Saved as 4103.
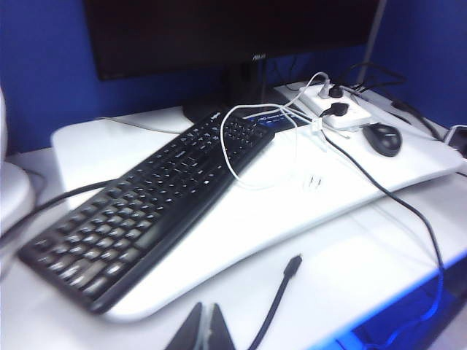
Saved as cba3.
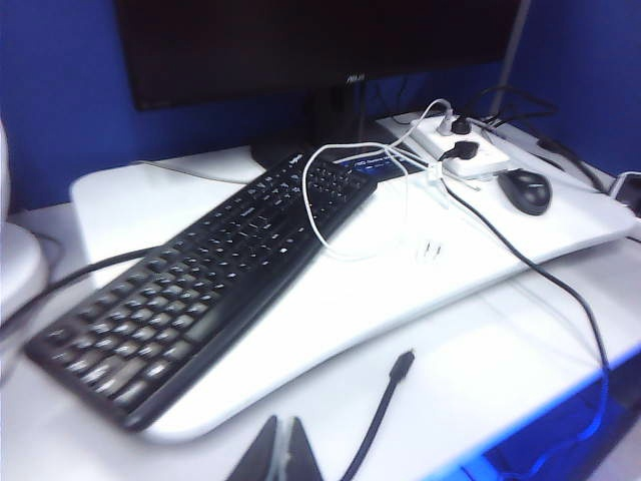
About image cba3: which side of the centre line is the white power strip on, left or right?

right

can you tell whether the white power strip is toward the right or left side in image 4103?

right

